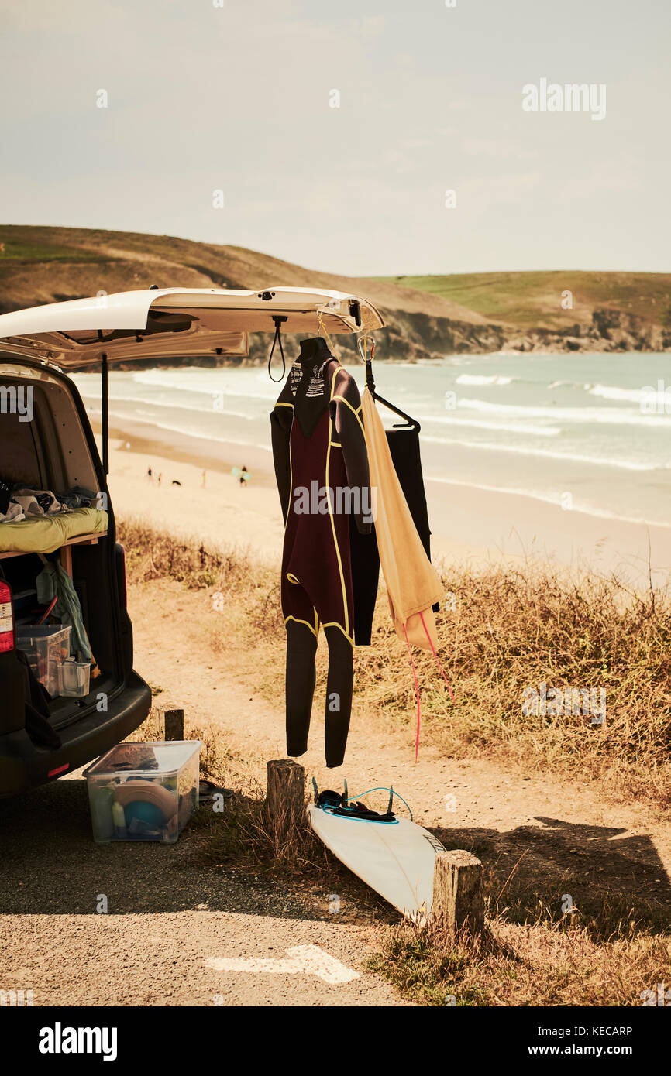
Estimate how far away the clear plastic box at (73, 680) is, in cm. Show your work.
Opposite edges: (74, 657), (74, 698)
Physical size ≈ 21.4 cm
Apparent size = 698 − 657 = 41 px
Focal length ≈ 900 px
Distance = focal length × physical size / apparent size = 900 × 21.4 / 41 = 469.8 cm
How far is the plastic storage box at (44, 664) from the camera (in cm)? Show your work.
Opposite edges: (53, 624), (53, 697)
Physical size ≈ 37.5 cm
Apparent size = 697 − 624 = 73 px
Distance = focal length × physical size / apparent size = 900 × 37.5 / 73 = 462.3 cm
